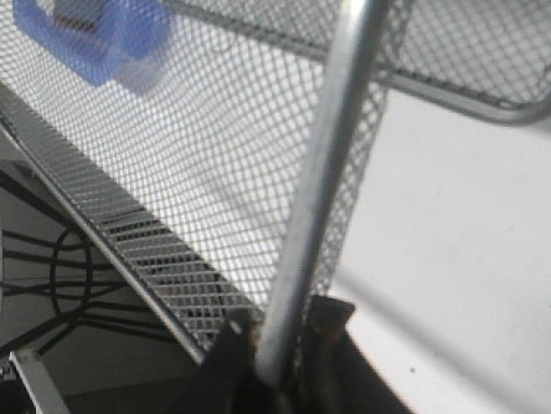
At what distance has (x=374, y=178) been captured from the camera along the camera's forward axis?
24.7 cm

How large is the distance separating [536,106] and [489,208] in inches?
2.59

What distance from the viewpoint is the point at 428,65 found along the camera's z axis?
0.746 feet

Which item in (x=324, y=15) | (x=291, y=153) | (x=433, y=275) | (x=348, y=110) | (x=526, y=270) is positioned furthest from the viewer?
(x=291, y=153)

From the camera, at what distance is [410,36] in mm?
235

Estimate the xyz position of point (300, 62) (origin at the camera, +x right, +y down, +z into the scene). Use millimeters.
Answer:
(12, -67, 284)

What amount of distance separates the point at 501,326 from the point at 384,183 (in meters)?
0.070

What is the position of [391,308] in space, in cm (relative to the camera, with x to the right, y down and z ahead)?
(4.5, 3.9, 23.9)

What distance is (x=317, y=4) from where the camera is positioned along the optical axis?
273 millimetres

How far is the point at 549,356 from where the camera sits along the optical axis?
191mm

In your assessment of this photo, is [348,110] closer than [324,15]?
Yes

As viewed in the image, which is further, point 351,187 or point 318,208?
point 351,187

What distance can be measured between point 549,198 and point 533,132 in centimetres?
2.2

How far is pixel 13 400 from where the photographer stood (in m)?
0.554

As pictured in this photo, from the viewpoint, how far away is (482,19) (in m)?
0.211

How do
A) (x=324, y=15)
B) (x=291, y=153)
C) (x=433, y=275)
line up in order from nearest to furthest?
(x=433, y=275), (x=324, y=15), (x=291, y=153)

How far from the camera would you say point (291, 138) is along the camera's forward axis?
0.290 meters

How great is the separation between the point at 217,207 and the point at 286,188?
0.055 m

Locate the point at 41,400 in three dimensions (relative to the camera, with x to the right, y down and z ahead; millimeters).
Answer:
(-207, 171, 549)

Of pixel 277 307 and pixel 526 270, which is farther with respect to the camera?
pixel 526 270

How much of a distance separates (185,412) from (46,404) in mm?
525

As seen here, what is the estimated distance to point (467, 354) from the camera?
21.3 cm

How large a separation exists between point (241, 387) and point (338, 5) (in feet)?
0.690
